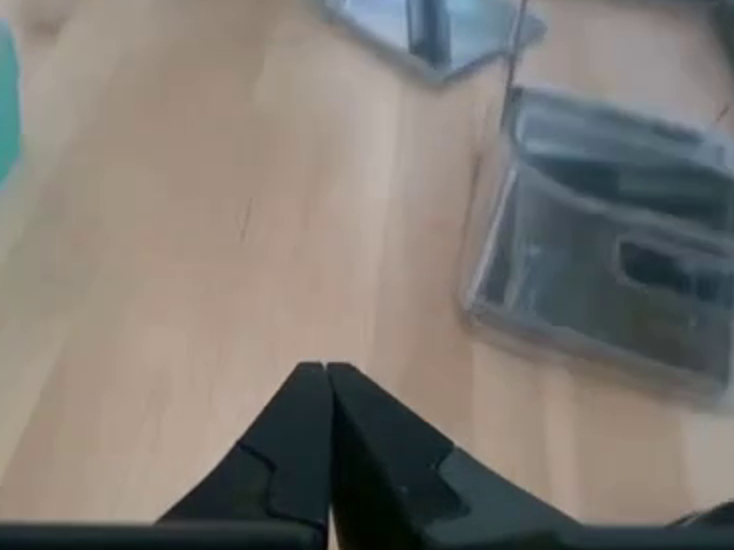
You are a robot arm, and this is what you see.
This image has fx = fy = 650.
Measured from the camera, the closer of the spot at (161, 483) and the spot at (349, 495) is the spot at (349, 495).
The depth of the spot at (697, 187) is 42.9 cm.
From where the picture was taken, the spot at (193, 371) is about 28.2 cm away.
The spot at (315, 393) has a depth from the camera of 9.3 cm.
The spot at (523, 263) lies at roughly 32.0 cm from the camera.
The depth of the spot at (679, 65) is 52.2 cm.
Taking depth into account, the spot at (697, 187) and the spot at (161, 483) are 35.9 cm apart.
